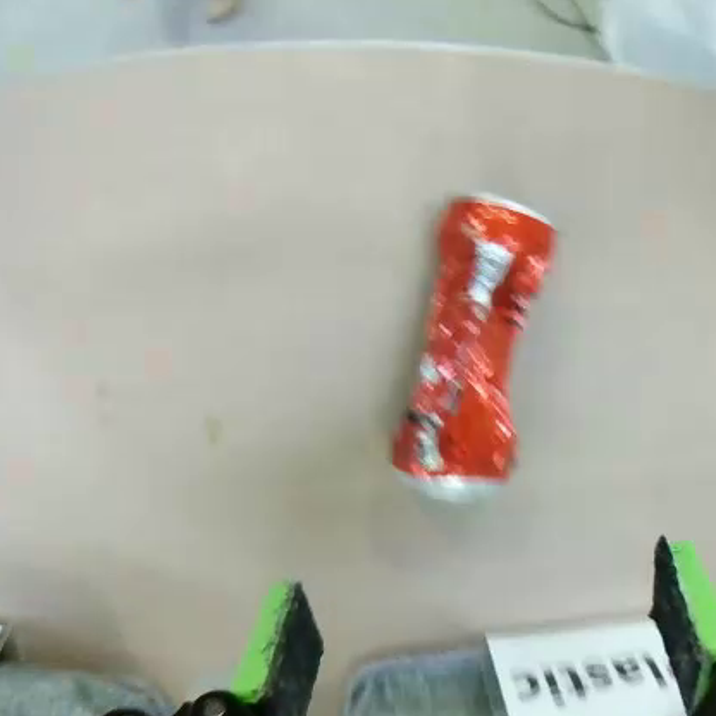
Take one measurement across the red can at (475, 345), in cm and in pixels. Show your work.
Physical size ≈ 12.7 cm
Edges: (444, 497), (506, 201)
Apparent size = √((506 − 444)² + (497 − 201)²) = 302 px
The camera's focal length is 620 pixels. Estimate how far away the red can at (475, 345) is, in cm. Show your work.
Distance = focal length × physical size ÷ apparent size = 620 × 12.7 ÷ 302 = 26.1 cm
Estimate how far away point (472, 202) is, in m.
0.253
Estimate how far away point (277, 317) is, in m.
0.281
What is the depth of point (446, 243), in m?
0.262
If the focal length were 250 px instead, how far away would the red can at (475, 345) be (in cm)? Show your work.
Distance = focal length × physical size ÷ apparent size = 250 × 12.7 ÷ 302 = 10.5 cm
